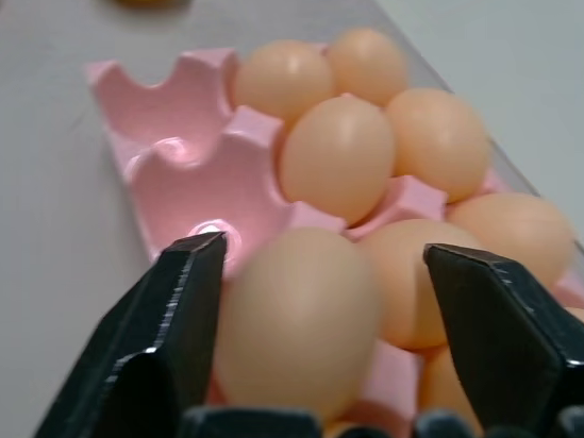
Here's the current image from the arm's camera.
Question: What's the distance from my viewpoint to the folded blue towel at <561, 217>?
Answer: No folded blue towel in view.

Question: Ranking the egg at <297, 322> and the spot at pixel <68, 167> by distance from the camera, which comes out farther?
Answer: The spot at pixel <68, 167>.

